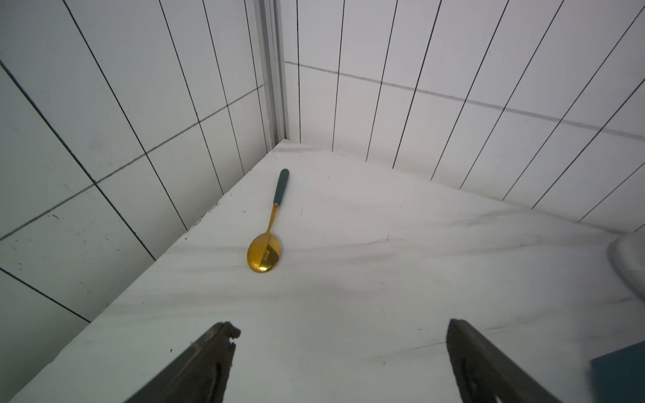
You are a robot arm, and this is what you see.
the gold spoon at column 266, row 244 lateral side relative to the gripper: Left.
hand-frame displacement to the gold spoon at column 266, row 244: 0.081 m to the left, 0.086 m down and 0.171 m forward.
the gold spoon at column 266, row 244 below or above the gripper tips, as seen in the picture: Above.
